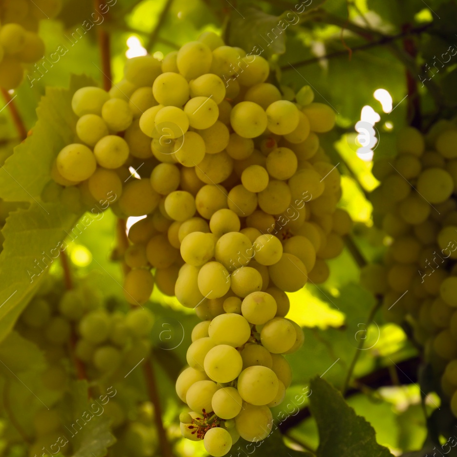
Prompt: Estimate depth: the grape stem seen at x=360, y=346. A rough figure will do. Say it as you would aloud.
Response: Five hundred six millimetres.

Prompt: Where along the depth axis is the green grape leaf seen at x=24, y=264, counting from the camera? A rough figure will do. Say it as you would aloud.
Response: Three hundred fifty-nine millimetres.

Prompt: So how far is the spot at pixel x=39, y=243 from the green grape leaf seen at x=24, y=264? A rough figure will do. Say it as you would aloud.
Response: Twelve millimetres.

Prompt: Which has the larger depth value, the spot at pixel x=96, y=360 or the spot at pixel x=111, y=132?
Response: The spot at pixel x=96, y=360.

